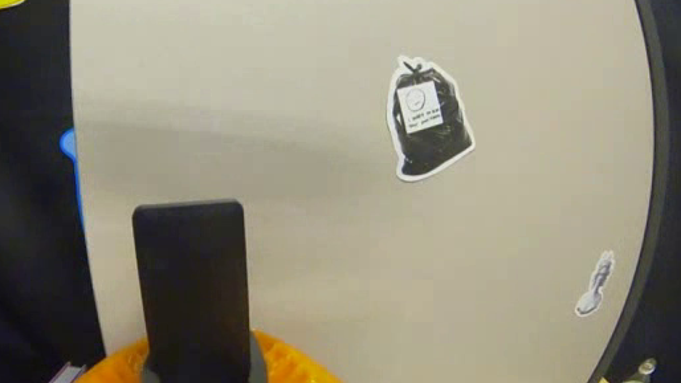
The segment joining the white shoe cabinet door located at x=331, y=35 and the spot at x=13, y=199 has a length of 0.683 meters.
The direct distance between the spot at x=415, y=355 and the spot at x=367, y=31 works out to 0.175 meters.
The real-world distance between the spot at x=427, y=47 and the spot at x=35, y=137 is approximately 0.676 meters.
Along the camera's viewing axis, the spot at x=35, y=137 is 0.585 meters out.
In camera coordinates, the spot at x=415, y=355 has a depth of 0.205 meters.
